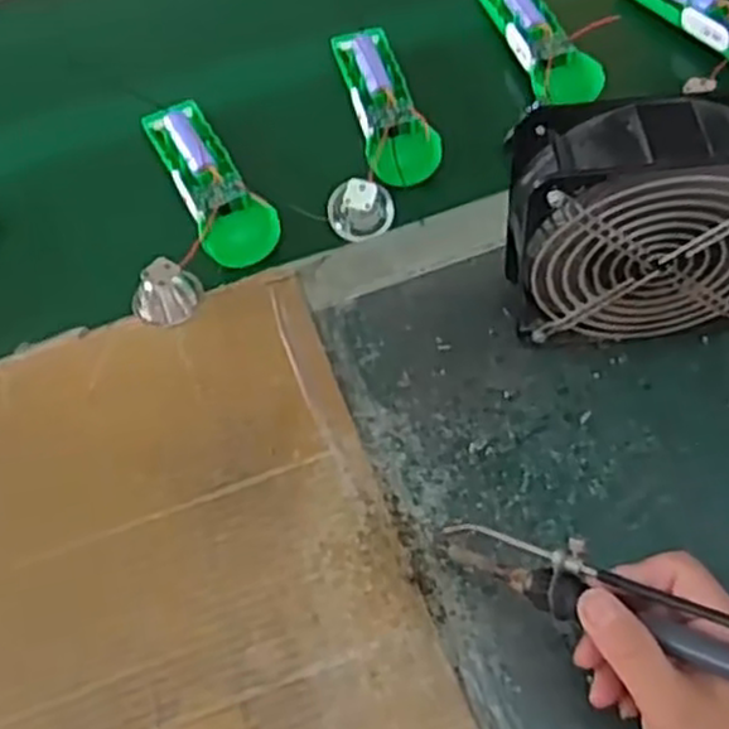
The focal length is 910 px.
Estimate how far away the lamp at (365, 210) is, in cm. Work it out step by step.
Endpoints: (326, 210), (395, 210)
Real size ≈ 4.7 cm
Apparent size = 395 − 326 = 69 px
Depth = focal length × real size / apparent size = 910 × 4.7 / 69 = 62.0 cm
